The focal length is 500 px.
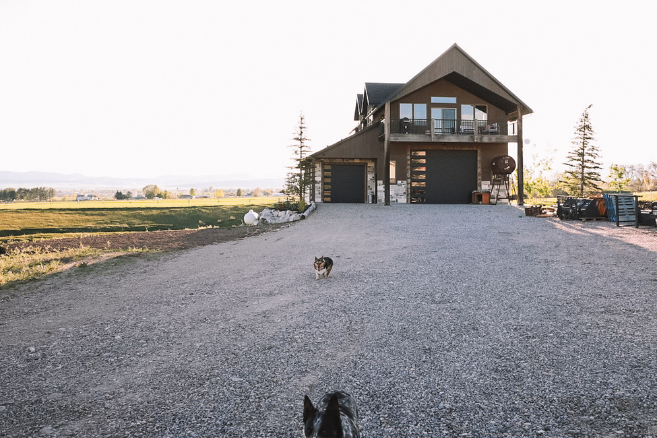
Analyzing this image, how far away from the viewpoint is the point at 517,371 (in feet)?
20.7

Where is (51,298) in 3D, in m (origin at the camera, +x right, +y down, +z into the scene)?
(-5.51, 1.50, 10.80)

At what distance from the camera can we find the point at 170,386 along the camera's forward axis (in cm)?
636

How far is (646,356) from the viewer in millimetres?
6496

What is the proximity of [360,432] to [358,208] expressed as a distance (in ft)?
76.2

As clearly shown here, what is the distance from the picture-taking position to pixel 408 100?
30.1 m

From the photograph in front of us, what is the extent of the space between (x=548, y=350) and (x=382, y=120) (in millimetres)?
26467

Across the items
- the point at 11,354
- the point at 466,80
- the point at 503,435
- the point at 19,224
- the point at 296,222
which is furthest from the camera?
the point at 19,224

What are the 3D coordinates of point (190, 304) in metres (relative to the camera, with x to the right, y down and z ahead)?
(-2.56, 1.53, 10.02)

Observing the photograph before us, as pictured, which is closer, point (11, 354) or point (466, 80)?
point (11, 354)

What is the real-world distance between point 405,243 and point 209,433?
1161 centimetres

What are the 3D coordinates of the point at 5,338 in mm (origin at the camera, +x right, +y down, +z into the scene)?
(-4921, 1754, 8379)

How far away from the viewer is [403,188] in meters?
30.3

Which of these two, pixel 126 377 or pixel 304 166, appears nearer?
pixel 126 377

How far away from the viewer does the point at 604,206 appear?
857 inches

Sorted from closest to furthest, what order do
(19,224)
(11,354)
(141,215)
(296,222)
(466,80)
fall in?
(11,354)
(296,222)
(466,80)
(19,224)
(141,215)

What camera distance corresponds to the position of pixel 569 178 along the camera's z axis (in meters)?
37.9

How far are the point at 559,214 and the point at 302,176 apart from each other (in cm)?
1875

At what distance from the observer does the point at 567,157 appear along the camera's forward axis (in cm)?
3749

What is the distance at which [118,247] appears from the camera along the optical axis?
19.3 m

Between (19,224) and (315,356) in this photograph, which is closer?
(315,356)

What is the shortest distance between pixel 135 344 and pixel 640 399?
665cm

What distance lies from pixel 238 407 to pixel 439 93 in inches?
1097
